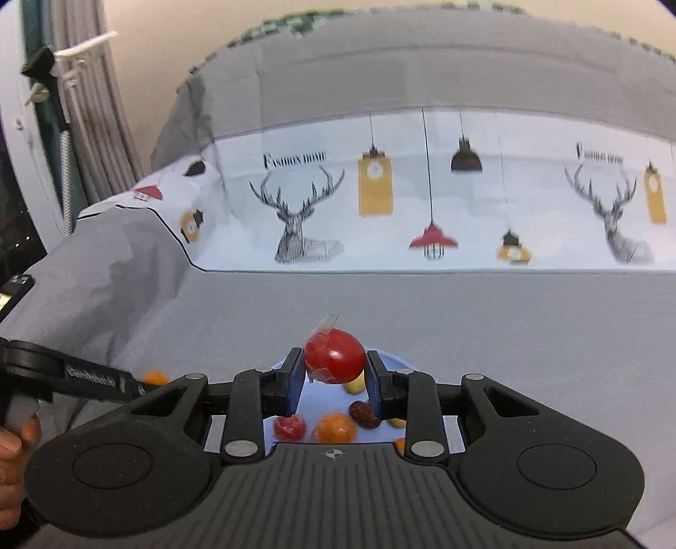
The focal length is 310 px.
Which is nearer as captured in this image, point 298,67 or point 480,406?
point 480,406

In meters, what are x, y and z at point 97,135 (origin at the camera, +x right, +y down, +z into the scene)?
(-0.756, -0.466, 0.699)

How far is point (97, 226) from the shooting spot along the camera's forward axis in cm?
39.8

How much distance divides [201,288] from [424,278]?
0.37 metres

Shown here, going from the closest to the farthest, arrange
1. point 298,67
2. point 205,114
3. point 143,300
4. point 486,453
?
point 486,453, point 143,300, point 298,67, point 205,114

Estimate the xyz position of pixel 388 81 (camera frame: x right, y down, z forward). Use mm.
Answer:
(95, -371, 491)

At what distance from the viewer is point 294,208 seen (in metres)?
0.59

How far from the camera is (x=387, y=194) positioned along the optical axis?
0.54 meters

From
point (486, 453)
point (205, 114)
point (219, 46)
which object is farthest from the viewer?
point (219, 46)

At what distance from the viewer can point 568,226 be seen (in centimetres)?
44.0

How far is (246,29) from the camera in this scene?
633 mm

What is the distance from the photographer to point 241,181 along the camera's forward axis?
23.94 inches

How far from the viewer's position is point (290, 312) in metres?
0.44

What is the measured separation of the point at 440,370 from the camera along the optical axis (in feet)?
1.04

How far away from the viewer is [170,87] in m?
0.74

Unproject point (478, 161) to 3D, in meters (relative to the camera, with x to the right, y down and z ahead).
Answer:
(0.247, -0.212, 0.483)

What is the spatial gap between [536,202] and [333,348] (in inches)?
19.88

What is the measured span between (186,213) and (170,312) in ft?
0.62

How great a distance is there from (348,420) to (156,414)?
0.21 meters

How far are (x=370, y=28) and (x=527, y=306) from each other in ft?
1.84

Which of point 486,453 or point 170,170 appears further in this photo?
point 170,170

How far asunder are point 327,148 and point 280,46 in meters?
0.26

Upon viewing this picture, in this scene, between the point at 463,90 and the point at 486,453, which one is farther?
the point at 463,90
